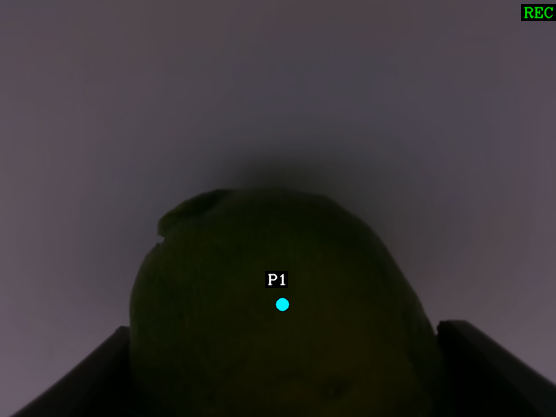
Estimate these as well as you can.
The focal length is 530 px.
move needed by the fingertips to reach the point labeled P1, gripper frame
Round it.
Estimate: 0 in to the left, 1 in up and 1 in back.
